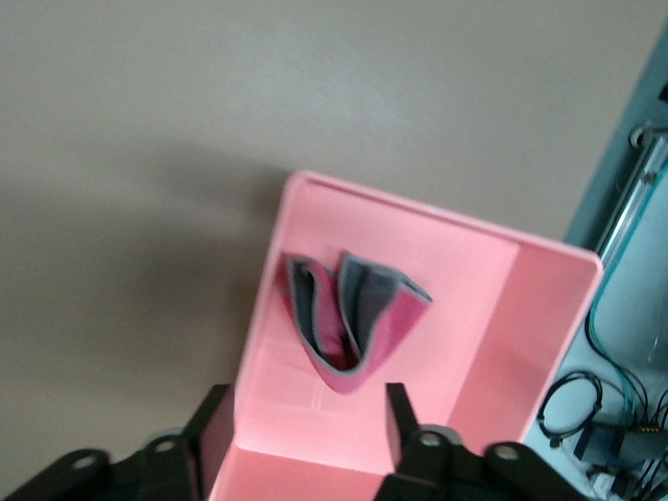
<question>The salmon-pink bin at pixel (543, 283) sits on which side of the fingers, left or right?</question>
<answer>right</answer>
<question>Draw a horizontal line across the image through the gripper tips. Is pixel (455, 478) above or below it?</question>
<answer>below</answer>
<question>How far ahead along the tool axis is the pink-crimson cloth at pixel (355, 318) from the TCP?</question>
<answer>20.6 cm</answer>
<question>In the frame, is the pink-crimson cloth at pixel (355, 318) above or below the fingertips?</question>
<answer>above</answer>
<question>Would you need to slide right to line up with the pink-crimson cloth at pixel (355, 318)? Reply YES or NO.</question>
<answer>YES</answer>
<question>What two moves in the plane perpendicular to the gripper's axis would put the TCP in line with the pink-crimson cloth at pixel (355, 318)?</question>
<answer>3.0 cm to the right and 2.5 cm down</answer>
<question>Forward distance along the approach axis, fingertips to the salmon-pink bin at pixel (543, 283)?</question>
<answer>20.0 cm</answer>
